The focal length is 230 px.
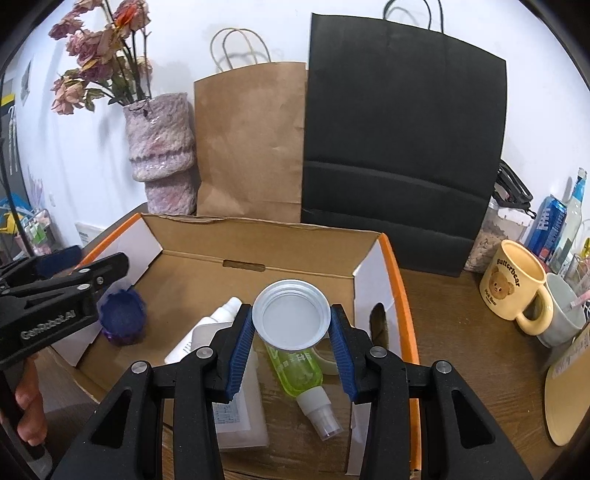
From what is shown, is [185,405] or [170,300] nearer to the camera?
[185,405]

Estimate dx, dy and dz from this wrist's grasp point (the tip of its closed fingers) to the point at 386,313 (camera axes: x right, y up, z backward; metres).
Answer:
(0.076, -0.015, -0.038)

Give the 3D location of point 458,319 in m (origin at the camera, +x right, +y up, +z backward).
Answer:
(0.204, -0.085, -0.212)

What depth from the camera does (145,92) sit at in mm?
236

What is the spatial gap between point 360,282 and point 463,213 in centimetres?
16.7

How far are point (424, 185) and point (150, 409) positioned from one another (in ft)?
0.985

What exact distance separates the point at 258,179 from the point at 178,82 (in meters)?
0.290

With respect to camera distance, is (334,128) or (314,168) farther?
(314,168)

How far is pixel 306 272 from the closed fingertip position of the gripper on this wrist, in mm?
151

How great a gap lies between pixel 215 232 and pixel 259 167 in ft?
0.394

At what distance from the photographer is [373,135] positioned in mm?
219

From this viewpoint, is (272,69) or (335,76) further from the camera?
(272,69)

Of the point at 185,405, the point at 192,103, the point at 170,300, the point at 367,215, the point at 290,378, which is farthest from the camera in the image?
the point at 192,103

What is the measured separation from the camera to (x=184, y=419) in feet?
0.137

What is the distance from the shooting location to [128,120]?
25.8cm

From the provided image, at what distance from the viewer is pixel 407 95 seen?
7.10 inches

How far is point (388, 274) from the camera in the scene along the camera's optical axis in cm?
18.7

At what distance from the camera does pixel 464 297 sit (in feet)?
0.788

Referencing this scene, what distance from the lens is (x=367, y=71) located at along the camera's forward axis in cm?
17.9

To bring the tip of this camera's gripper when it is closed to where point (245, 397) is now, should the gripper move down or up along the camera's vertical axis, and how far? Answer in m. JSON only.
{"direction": "down", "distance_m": 0.044}

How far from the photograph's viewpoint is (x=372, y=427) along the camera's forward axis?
4.3 cm

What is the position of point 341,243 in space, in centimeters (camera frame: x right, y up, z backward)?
(5.5, 0.7, -24.8)

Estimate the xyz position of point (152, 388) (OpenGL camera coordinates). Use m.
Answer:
(-0.047, -0.047, -0.055)

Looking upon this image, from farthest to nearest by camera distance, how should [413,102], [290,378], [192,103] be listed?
[192,103] > [413,102] > [290,378]

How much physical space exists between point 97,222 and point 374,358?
3.384ft

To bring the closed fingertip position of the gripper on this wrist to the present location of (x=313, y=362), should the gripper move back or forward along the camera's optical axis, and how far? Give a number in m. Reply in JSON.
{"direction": "forward", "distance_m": 0.028}

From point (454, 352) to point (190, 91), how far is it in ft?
1.884
